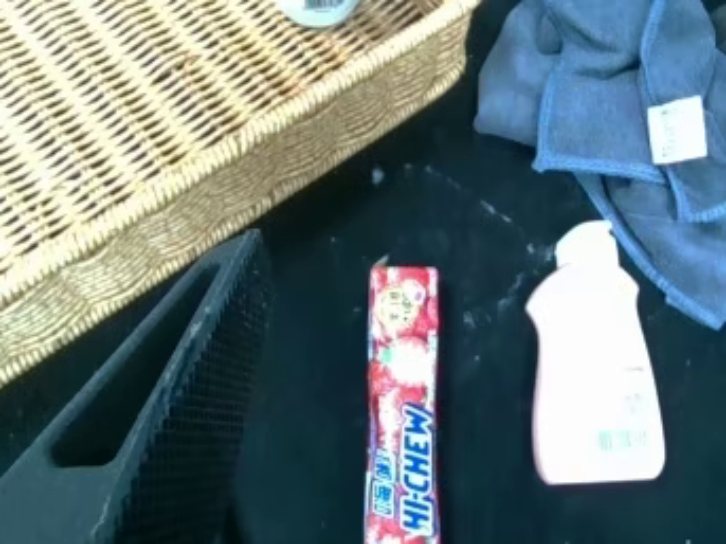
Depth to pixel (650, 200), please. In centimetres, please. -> 30.0cm
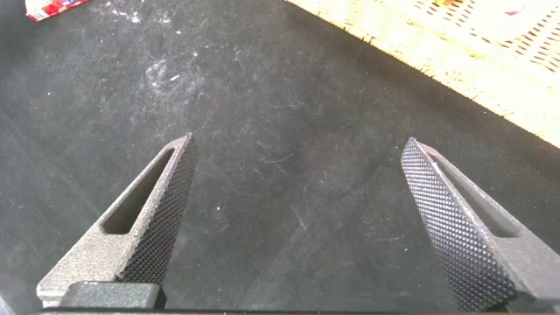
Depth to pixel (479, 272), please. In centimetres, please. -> 7.6cm
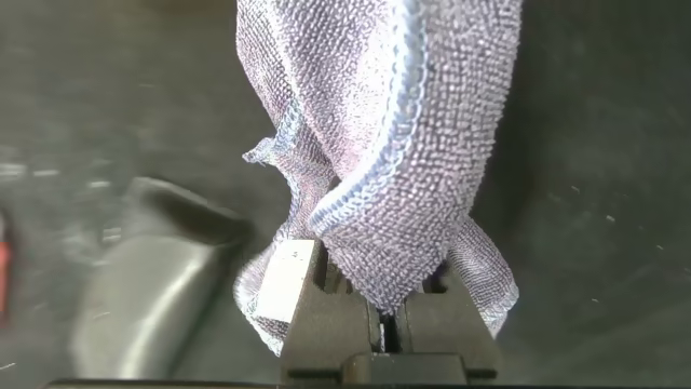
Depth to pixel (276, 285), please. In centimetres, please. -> 11.2cm
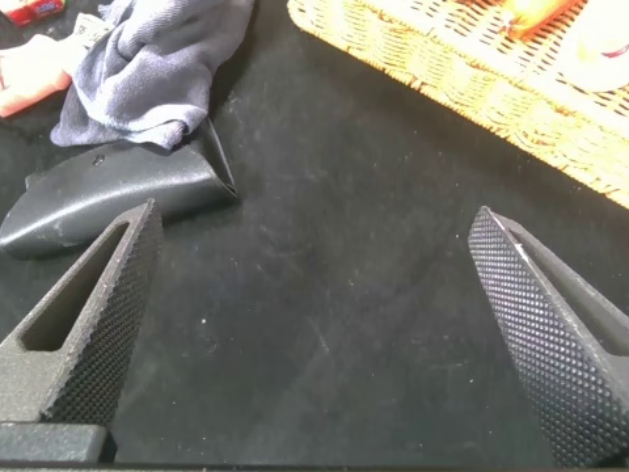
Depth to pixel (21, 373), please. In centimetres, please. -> 7.0cm
